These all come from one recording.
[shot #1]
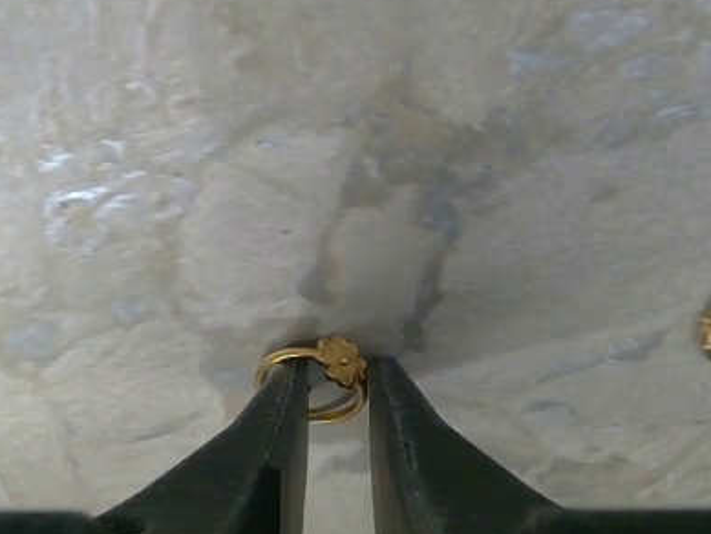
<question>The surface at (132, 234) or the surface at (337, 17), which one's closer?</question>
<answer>surface at (337, 17)</answer>
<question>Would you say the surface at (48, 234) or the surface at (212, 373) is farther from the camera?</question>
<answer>surface at (212, 373)</answer>
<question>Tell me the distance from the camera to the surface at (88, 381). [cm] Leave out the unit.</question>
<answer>15.0</answer>
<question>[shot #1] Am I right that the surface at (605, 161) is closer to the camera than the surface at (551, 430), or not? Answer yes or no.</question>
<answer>yes</answer>
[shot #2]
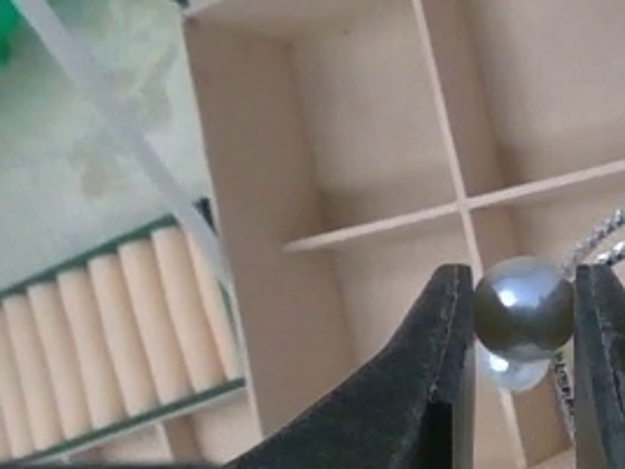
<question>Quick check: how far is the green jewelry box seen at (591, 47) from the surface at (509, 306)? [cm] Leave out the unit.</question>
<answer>19.9</answer>
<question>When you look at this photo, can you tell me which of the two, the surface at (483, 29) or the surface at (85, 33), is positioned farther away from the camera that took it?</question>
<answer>surface at (85, 33)</answer>
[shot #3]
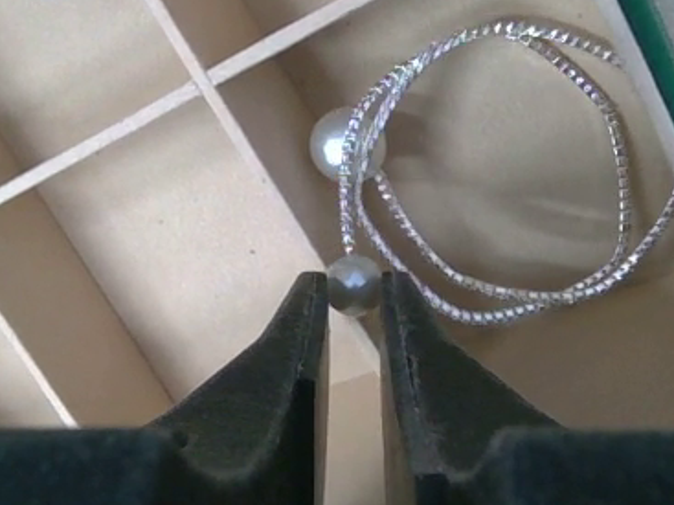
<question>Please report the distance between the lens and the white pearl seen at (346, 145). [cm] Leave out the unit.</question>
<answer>16.0</answer>
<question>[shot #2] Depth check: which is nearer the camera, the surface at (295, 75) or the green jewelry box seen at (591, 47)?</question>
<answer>green jewelry box seen at (591, 47)</answer>
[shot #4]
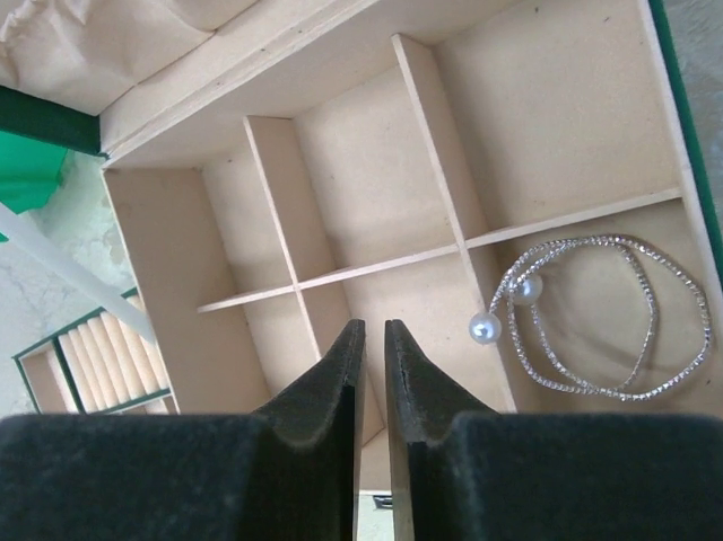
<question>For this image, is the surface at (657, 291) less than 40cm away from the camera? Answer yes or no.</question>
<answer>yes</answer>
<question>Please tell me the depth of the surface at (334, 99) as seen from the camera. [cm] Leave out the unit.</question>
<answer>22.4</answer>
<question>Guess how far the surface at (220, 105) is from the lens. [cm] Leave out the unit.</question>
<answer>19.3</answer>
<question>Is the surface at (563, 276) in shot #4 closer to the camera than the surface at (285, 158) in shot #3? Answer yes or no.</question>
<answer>no</answer>
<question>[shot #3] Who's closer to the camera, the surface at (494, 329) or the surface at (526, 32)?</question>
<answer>surface at (526, 32)</answer>
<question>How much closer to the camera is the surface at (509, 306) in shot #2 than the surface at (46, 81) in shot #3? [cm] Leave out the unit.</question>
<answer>5.8</answer>
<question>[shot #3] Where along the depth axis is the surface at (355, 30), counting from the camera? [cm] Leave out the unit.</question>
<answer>16.3</answer>
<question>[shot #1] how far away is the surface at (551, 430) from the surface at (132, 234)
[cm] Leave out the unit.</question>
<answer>9.2</answer>
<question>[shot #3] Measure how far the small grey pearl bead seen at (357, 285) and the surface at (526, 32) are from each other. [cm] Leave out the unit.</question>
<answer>6.0</answer>
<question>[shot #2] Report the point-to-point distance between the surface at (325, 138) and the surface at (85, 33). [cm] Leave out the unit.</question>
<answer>12.9</answer>
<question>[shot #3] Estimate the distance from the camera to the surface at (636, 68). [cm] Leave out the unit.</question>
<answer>9.7</answer>
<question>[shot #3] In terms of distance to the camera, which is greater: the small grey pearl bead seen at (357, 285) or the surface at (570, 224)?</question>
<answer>surface at (570, 224)</answer>
